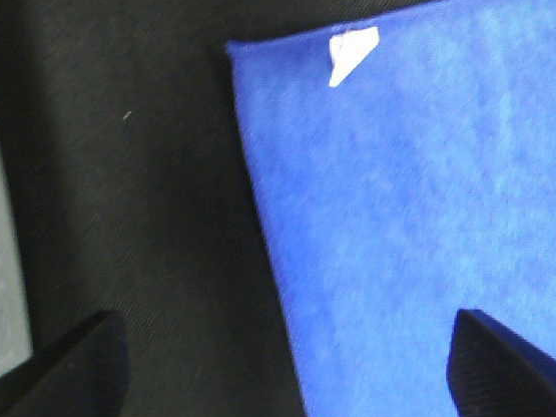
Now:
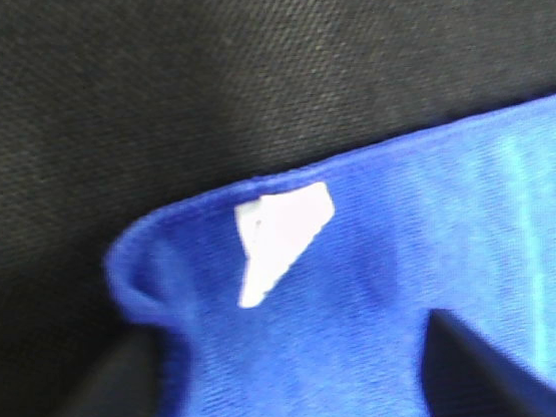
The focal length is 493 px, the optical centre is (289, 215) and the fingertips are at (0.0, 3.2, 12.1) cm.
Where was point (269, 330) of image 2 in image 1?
[341, 104]
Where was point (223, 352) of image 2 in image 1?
[317, 110]
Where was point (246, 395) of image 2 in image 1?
[328, 134]
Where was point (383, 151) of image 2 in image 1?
[410, 11]
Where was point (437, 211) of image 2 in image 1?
[440, 49]
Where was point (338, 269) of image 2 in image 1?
[380, 76]
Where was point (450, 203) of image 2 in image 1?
[449, 46]
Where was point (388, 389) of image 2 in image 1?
[405, 146]
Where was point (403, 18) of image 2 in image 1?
out of view
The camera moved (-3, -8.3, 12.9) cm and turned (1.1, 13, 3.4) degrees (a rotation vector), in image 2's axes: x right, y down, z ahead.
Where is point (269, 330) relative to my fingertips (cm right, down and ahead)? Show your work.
In image 1: (341, 104)
Lens distortion: small
Without the rotation = (341, 104) rotated by (-1.1, -13, -3.4) degrees = (222, 114)
Parallax in y = 114 − 330 = -216 px
Pixels from centre = 114 − 215 = -101 px
Depth = (focal length × move down − pixels from centre × move ahead) / parallax = (493 × (-8.3) − (-101) × 12.9) / (-216) = (-4091.9 − (-1302.9)) / (-216) = -2789 / (-216) = 12.9 cm
Right of the camera = (x − centre x) × depth / focal length = (269 − 289) × 12.9 / 493 = -0.5 cm
Down from the camera = (y − centre y) × depth / focal length = (330 − 215) × 12.9 / 493 = 3.0 cm
Offset = (right, down, depth) − fingertips = (-0.5, 3.0, 12.9) − (0.0, 3.2, 12.1) = (-0.5, -0.2, 0.8) cm
Between the fingers? maybe
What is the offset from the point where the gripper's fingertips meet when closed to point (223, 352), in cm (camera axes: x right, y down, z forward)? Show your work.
In image 1: (317, 110)
Lens distortion: small
Without the rotation = (317, 110) rotated by (-1.1, -13, -3.4) degrees = (198, 120)
Parallax in y = 120 − 352 = -232 px
Pixels from centre = 120 − 215 = -95 px
Depth = (focal length × move down − pixels from centre × move ahead) / parallax = (493 × (-8.3) − (-95) × 12.9) / (-232) = (-4091.9 − (-1225.5)) / (-232) = -2866.4 / (-232) = 12.4 cm
Right of the camera = (x − centre x) × depth / focal length = (223 − 289) × 12.4 / 493 = -1.7 cm
Down from the camera = (y − centre y) × depth / focal length = (352 − 215) × 12.4 / 493 = 3.4 cm
Offset = (right, down, depth) − fingertips = (-1.7, 3.4, 12.4) − (0.0, 3.2, 12.1) = (-1.7, 0.2, 0.3) cm
Between the fingers? yes
